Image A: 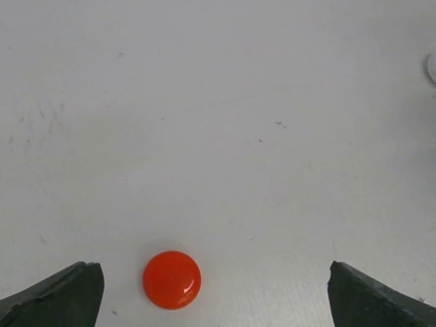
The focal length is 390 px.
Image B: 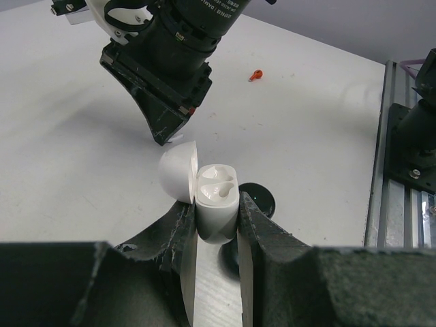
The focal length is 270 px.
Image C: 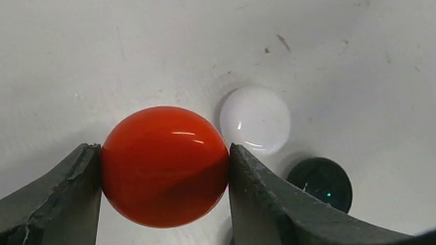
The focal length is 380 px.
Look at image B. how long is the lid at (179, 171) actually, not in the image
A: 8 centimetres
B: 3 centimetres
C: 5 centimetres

B

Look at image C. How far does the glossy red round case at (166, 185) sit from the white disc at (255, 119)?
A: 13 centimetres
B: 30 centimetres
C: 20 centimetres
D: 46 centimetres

A

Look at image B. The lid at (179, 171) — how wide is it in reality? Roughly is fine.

2 centimetres

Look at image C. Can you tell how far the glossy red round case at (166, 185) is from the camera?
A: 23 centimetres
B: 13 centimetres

B

